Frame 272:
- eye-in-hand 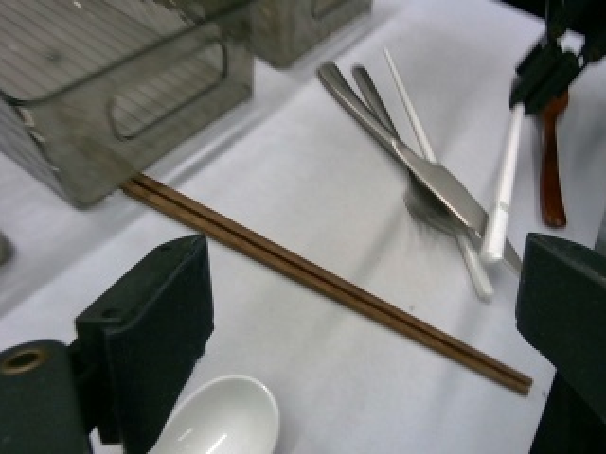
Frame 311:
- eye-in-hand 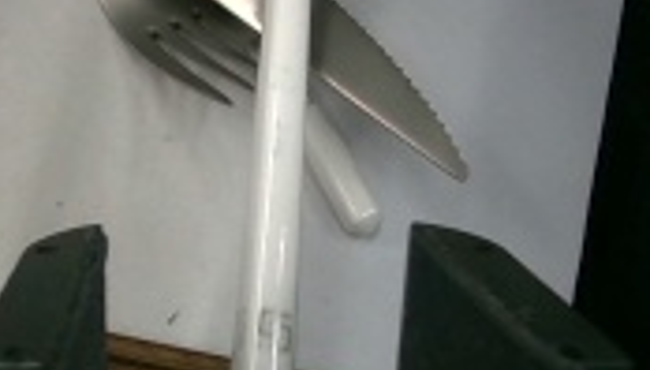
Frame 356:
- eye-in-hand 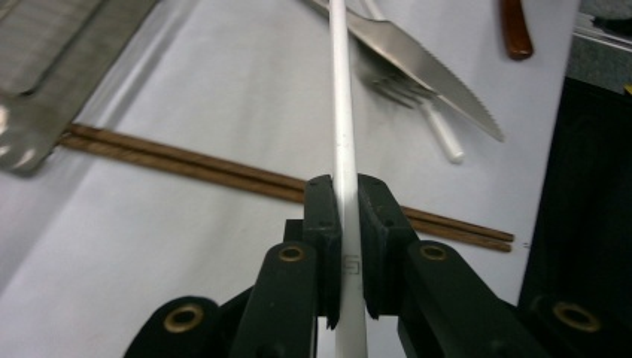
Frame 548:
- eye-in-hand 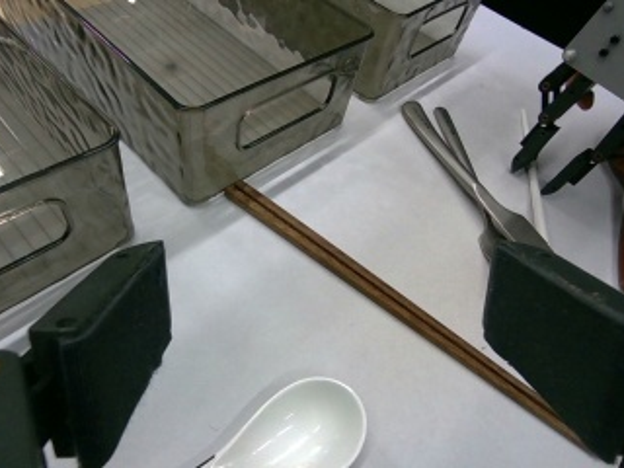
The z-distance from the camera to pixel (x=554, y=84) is 0.305 m.
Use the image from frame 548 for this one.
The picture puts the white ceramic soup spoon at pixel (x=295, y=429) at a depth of 0.198 m.
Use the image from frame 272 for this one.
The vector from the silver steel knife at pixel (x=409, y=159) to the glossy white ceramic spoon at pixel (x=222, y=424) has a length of 0.195 m.
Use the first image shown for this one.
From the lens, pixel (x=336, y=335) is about 0.215 m away.
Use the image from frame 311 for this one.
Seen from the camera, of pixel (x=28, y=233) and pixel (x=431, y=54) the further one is pixel (x=431, y=54).
